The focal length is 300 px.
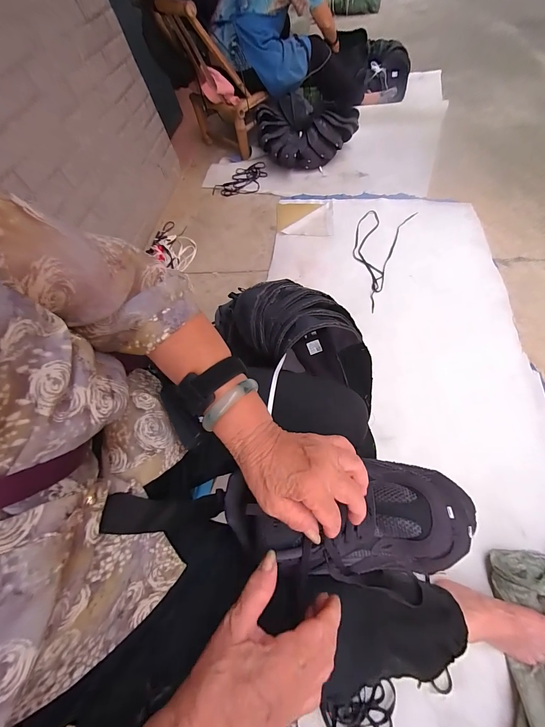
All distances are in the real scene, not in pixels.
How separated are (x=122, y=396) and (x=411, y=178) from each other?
137.5 centimetres

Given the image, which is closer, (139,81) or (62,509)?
(62,509)

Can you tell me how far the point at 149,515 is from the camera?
1.028ft

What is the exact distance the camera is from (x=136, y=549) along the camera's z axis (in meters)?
0.313

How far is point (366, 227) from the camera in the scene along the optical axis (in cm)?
107.8

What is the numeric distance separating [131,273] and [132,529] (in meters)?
0.229

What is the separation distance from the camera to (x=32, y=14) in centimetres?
74.0

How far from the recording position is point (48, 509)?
20.8cm

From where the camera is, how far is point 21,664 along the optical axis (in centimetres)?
20.1

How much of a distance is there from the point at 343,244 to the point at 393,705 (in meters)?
1.126

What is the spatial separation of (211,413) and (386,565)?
26.6 centimetres

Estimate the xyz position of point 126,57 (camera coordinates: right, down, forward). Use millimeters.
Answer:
(-511, -1087, 976)

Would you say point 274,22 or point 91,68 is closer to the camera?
point 91,68

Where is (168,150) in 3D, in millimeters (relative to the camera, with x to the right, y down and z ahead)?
(-461, -977, 1291)

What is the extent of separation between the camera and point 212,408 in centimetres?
29.6

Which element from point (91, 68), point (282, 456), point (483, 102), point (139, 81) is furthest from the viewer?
point (483, 102)

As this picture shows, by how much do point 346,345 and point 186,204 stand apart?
3.640 ft

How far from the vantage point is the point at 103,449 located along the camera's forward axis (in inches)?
12.53

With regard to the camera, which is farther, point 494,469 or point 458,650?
point 494,469

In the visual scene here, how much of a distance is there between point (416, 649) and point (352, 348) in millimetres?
426

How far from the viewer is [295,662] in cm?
25.8

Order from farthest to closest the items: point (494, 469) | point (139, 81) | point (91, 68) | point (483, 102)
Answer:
point (483, 102), point (139, 81), point (91, 68), point (494, 469)

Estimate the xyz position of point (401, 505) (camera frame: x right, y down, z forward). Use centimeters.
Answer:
(13.7, 14.2, 33.1)
